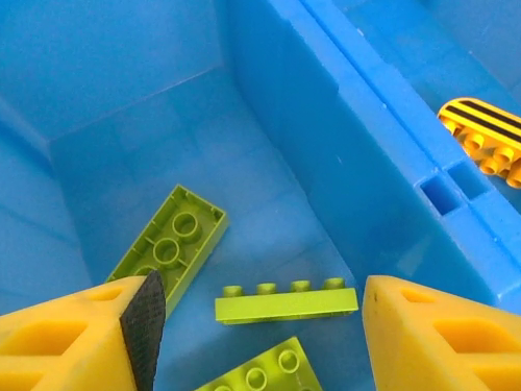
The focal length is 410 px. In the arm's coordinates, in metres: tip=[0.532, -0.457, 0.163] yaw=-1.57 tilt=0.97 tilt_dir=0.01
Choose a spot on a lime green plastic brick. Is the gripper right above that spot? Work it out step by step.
Lime green plastic brick: pixel (180, 237)
Going straight down, the gripper lands at: (266, 342)
Offset right in the image ≈ -0.042 m
Offset up in the image ≈ 0.047 m
Image right, in the arm's axes = (cos(yaw), sin(yaw)) = (cos(-1.57), sin(-1.57)) = (0.001, -1.000)
Image up, in the arm's axes = (-sin(yaw), cos(yaw)) = (1.000, 0.001)
Move = offset right × image right + offset up × image up = -0.042 × (0.001, -1.000) + 0.047 × (1.000, 0.001) = (0.047, 0.042) m
New position = tip + move = (0.532, -0.457) + (0.047, 0.042) = (0.579, -0.415) m
Distance to move = √(0.047² + 0.042²) = 0.063 m
Lined up (within 0.02 m)? 0.063 ≥ 0.02, so no
